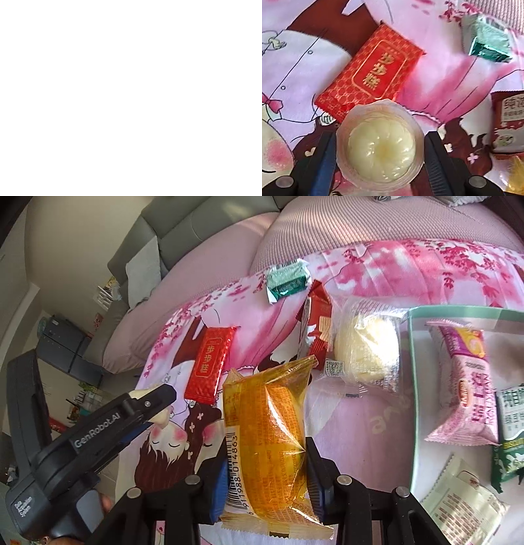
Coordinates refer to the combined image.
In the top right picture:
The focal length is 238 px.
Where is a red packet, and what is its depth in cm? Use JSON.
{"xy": [372, 70], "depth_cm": 22.0}
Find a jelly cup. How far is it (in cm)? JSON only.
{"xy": [380, 146], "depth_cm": 10.0}
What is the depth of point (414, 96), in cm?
23.1
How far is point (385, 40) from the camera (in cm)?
23.8
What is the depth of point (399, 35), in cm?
24.5
